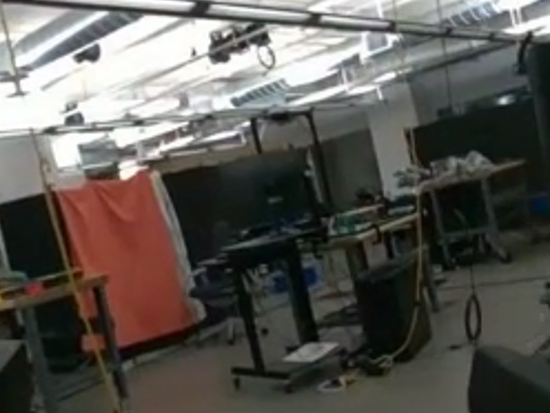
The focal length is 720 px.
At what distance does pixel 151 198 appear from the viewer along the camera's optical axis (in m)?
5.664

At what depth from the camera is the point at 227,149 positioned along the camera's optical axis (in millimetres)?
5952

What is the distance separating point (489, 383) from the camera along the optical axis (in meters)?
0.105

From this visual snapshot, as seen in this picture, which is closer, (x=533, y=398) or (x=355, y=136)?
(x=533, y=398)

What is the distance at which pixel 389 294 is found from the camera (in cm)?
490.5

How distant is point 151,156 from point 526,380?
19.554 ft

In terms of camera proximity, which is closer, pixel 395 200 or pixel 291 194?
pixel 291 194

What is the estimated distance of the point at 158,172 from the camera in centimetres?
572.1

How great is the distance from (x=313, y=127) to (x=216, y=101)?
0.834 meters

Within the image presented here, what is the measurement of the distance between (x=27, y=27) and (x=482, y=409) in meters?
5.853

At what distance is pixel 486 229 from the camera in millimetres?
5920

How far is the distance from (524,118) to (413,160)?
3.008ft

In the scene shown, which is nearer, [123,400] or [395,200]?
[123,400]

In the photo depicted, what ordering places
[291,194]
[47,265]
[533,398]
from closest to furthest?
[533,398], [47,265], [291,194]

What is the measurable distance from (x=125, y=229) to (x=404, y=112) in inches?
95.58

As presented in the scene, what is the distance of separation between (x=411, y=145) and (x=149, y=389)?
2790mm

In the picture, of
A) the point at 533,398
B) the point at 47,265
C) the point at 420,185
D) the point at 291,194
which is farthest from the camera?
the point at 420,185

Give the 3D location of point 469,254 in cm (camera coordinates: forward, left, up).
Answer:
(612.4, -156.7, -40.1)

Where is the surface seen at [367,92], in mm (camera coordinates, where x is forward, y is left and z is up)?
(6031, -720, 918)

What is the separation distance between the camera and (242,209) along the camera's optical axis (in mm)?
4915

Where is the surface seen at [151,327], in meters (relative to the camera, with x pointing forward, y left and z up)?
(5.484, 0.966, -0.941)

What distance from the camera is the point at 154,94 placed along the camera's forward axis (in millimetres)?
5895

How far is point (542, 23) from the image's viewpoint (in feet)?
19.277
